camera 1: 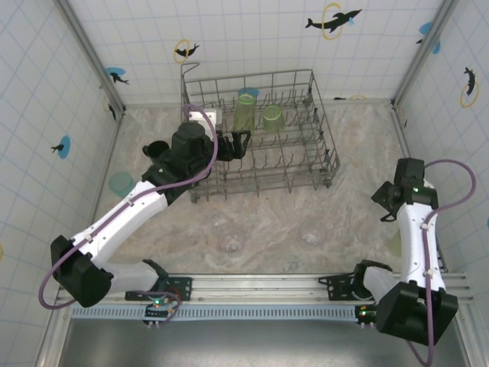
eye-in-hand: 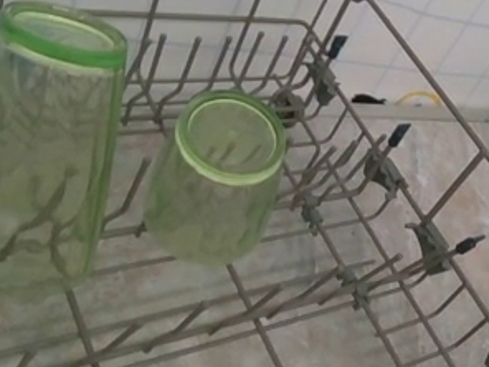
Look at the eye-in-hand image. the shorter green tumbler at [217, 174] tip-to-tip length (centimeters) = 10.8
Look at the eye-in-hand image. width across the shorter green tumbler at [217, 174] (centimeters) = 7.1
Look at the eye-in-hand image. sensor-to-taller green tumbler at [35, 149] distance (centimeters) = 31.3
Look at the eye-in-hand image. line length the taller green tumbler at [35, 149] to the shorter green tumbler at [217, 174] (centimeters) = 9.3
